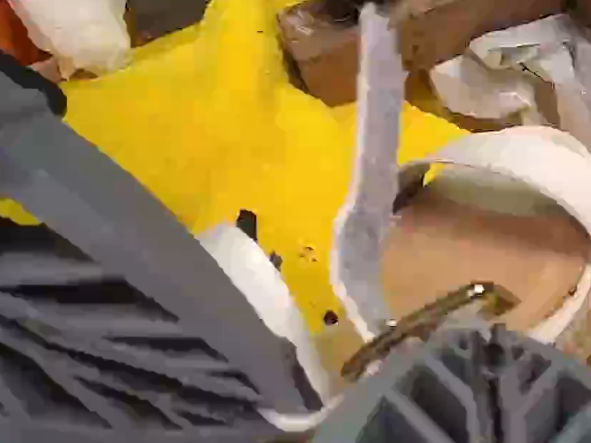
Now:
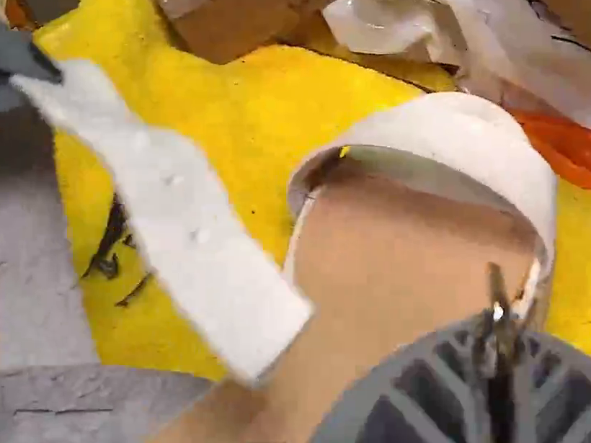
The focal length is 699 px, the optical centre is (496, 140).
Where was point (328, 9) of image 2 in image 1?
[436, 69]
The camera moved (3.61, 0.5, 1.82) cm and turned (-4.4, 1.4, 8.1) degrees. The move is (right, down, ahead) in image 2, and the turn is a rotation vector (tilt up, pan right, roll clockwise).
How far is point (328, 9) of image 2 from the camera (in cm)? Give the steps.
In image 1: (436, 69)
Lens distortion: small
With the camera's turn undone = (436, 69) rotated by (4.4, -1.4, -8.1) degrees = (405, 25)
Parallax in x = 405 - 328 = 77 px
Pixels from centre = 405 - 496 = -91 px
Depth = (focal length · move right - pixels from centre · move ahead) / parallax = (699 · 3.61 - (-91) · 1.82) / 77 = (2523.39 - (-165.62)) / 77 = 2689.01 / 77 = 34.9 cm
